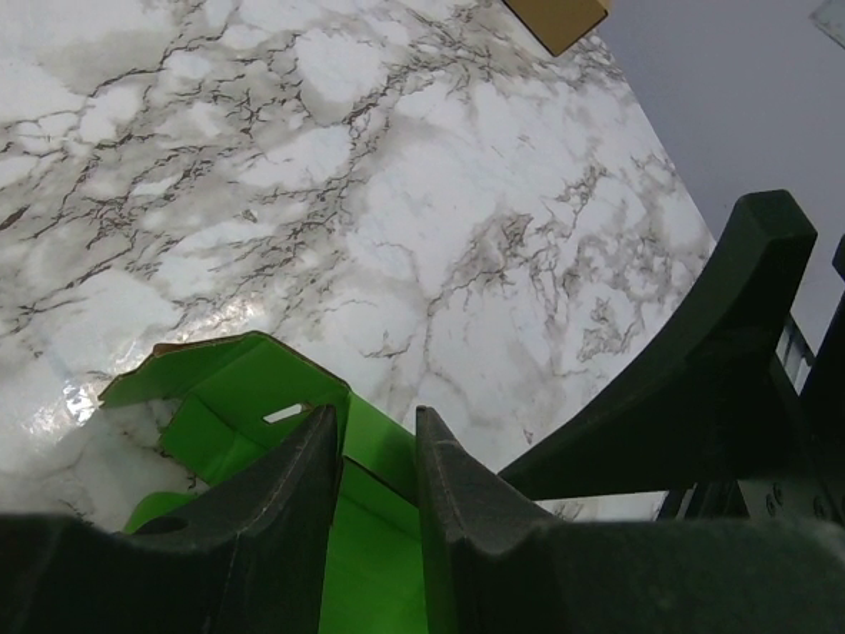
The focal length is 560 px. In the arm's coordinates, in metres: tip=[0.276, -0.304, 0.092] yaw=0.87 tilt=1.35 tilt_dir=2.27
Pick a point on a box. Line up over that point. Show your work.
Box: at (558, 22)
Spot straight below the gripper: (369, 423)
Error right in the picture ≈ 0.203 m
Error up in the picture ≈ 0.381 m
Picture right, in the arm's axes = (cos(yaw), sin(yaw)) = (cos(0.87), sin(0.87)) = (0.645, 0.764)
Picture up, in the arm's axes = (-sin(yaw), cos(yaw)) = (-0.764, 0.645)
Move = error right × picture right + error up × picture up = 0.203 × (0.645, 0.764) + 0.381 × (-0.764, 0.645) = (-0.160, 0.401) m
Goal = tip + move = (0.276, -0.304) + (-0.160, 0.401) = (0.116, 0.097) m
Distance to move = √((-0.160)² + 0.401²) = 0.432 m
Already lined up (within 0.02 m)? 0.432 ≥ 0.02, so no
